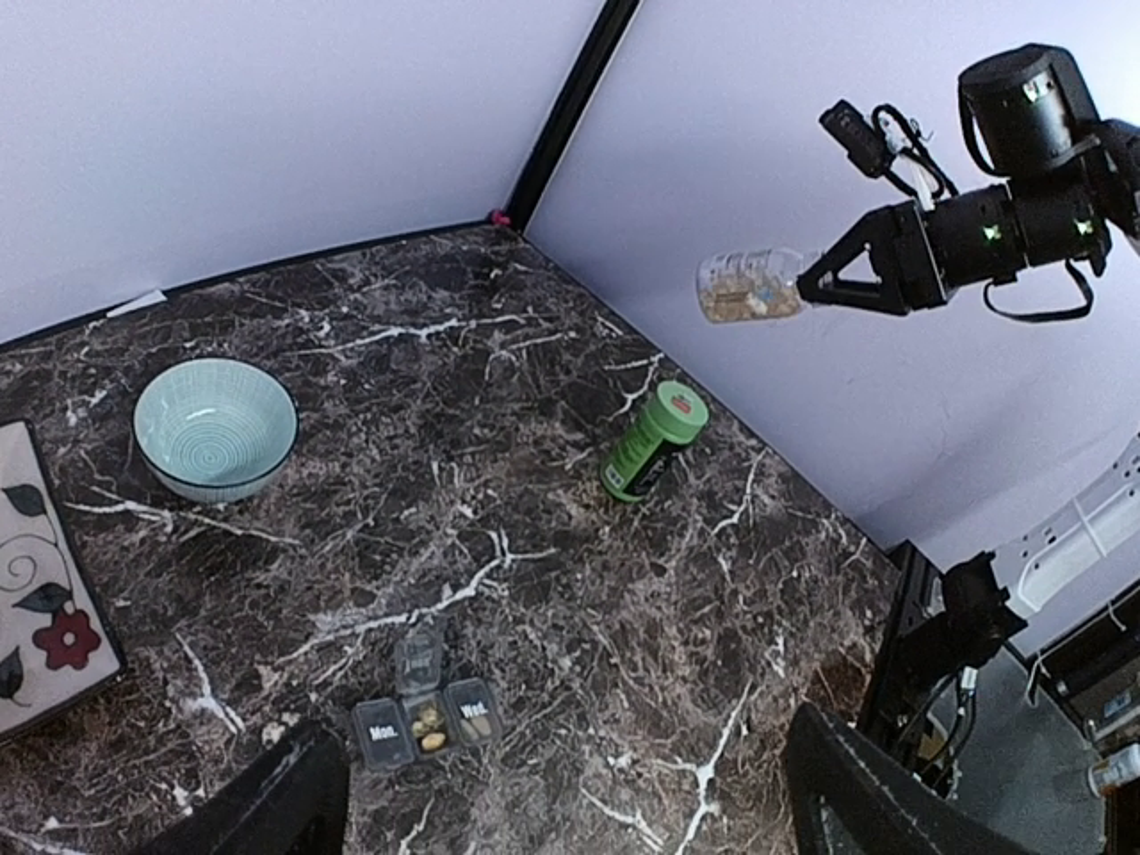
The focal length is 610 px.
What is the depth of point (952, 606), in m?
0.48
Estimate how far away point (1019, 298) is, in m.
0.54
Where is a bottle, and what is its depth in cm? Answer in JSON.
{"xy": [674, 414], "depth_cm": 47.8}
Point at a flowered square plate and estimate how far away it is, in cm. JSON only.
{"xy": [61, 651], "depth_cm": 24.8}
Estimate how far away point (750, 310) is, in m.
0.41
